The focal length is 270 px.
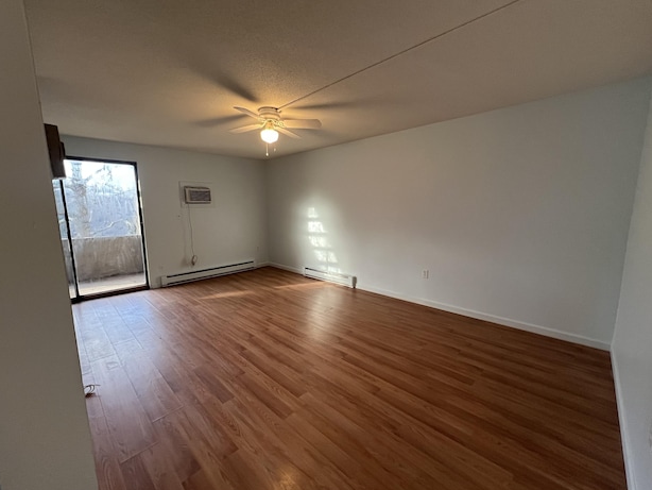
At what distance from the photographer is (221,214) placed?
17.9 ft

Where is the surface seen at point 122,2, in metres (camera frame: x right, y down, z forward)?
(-1.02, -1.21, 1.36)

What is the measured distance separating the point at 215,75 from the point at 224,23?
0.64 m

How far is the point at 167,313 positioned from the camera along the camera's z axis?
354 cm

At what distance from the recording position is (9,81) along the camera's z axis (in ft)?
1.38

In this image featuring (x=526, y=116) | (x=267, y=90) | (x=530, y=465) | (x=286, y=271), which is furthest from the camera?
(x=286, y=271)

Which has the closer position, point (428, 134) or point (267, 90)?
point (267, 90)

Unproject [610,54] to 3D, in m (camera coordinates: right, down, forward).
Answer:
(1.93, -1.29, 1.89)

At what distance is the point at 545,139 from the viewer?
8.79 feet

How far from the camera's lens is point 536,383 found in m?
2.13

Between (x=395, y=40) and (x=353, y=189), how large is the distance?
273 centimetres

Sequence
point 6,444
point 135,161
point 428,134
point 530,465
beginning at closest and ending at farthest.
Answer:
point 6,444, point 530,465, point 428,134, point 135,161

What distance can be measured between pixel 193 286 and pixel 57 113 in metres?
2.91

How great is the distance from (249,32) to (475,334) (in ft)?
10.7

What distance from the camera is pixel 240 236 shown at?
5.78 m

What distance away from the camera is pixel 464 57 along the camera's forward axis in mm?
1899

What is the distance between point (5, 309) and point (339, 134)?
152 inches

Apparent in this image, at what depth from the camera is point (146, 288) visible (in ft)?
15.0

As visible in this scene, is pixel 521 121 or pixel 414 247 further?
pixel 414 247

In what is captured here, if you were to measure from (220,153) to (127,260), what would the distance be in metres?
2.54

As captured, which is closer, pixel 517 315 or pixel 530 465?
pixel 530 465

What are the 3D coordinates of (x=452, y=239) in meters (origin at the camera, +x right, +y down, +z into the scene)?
(1.58, -0.06, 3.41)

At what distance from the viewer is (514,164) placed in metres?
2.88
